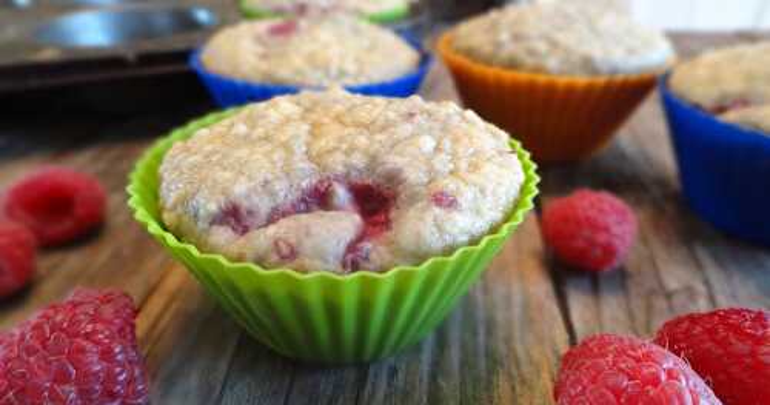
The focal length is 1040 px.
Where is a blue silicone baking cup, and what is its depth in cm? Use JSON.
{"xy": [267, 91], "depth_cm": 25.8}
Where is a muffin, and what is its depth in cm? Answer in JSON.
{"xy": [347, 207], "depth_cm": 19.6}
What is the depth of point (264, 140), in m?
0.21
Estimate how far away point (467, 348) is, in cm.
21.4
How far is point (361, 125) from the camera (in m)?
0.21
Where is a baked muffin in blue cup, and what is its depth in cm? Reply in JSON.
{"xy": [310, 60], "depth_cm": 26.5}
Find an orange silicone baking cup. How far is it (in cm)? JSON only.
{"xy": [547, 103], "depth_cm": 26.9}
